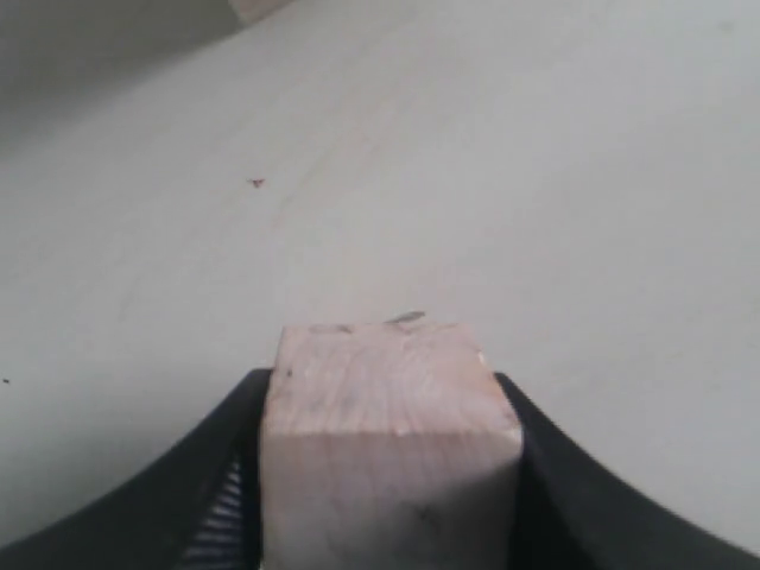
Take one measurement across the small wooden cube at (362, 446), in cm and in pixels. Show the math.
Actual size ≈ 3.8 cm
Edge pixels: (260, 446), (521, 446)
Apparent size = 521 − 260 = 261 px
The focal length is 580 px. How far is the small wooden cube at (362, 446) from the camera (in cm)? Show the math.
Depth = focal length × actual size ÷ apparent size = 580 × 3.8 ÷ 261 = 8.4 cm
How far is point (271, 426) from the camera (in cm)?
8.4
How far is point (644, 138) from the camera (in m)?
0.16
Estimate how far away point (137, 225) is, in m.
0.15
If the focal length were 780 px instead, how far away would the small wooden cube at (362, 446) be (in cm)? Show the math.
Depth = focal length × actual size ÷ apparent size = 780 × 3.8 ÷ 261 = 11.4 cm
